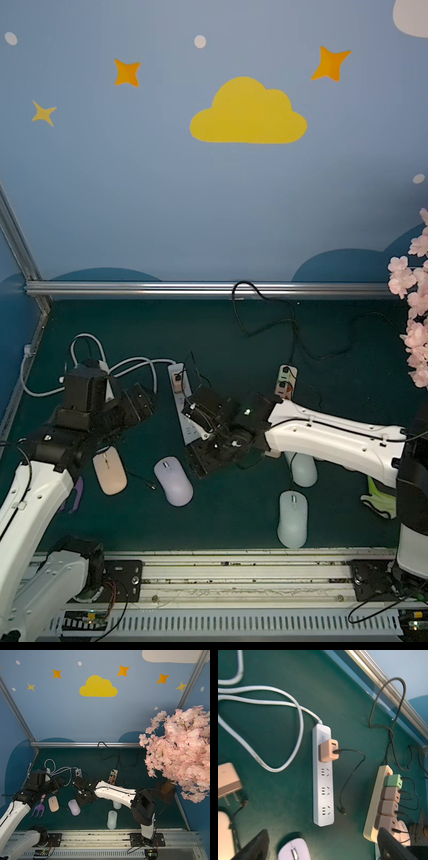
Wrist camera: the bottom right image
How far are the pincers' tips from the cream power strip @ (374,804)?
A. 33.4 cm
B. 138.9 cm
C. 68.1 cm
D. 283.3 cm
A.
How far are the pincers' tips from the loose pink adapter @ (221,780)?
A. 25.6 cm
B. 18.2 cm
C. 12.9 cm
B.
How far are the pincers' tips from the white power strip @ (322,785)?
A. 17.9 cm
B. 49.1 cm
C. 29.6 cm
A.
